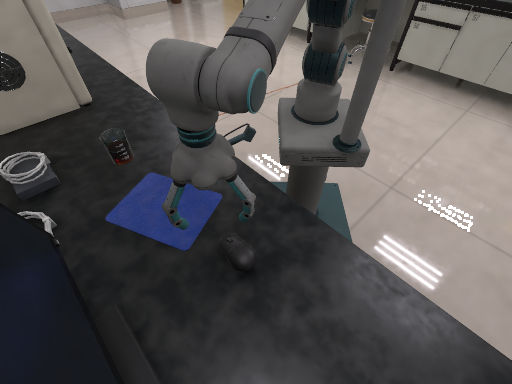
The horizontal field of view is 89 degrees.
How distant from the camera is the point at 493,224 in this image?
5.665 feet

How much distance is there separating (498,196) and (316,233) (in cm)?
202.0

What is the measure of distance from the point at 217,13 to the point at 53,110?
508.8 cm

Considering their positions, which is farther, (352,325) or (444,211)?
(444,211)

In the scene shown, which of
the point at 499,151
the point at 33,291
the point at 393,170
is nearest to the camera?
the point at 33,291

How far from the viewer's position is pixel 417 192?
1916mm

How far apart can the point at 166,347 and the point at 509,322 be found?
171.5 centimetres

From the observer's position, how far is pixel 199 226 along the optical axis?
68.1 cm

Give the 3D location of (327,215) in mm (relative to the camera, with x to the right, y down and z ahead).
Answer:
(384, 126, 1398)

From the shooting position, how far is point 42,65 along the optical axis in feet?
2.993

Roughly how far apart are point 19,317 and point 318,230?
57.9 cm

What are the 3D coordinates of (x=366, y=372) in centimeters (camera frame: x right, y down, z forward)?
(20.1, 32.8, 47.3)

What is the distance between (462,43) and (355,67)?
43.10 inches

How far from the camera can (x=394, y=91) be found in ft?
9.681

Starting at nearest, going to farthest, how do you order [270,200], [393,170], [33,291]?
1. [33,291]
2. [270,200]
3. [393,170]

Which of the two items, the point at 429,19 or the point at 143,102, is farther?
the point at 429,19

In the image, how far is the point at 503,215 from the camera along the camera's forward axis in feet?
5.831

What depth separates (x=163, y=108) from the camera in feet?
3.540

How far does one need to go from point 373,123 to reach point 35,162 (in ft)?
8.411

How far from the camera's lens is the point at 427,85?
10.013 ft

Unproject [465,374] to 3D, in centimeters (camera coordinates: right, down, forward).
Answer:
(38.0, 33.1, 47.2)

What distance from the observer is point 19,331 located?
0.929 ft

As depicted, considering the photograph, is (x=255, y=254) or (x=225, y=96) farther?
(x=255, y=254)
